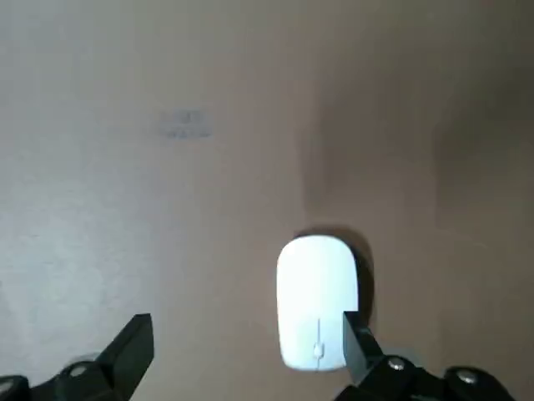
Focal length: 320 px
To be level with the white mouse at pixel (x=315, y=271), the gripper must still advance 7.6 cm.
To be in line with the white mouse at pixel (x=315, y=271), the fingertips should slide 4.2 cm to the right.
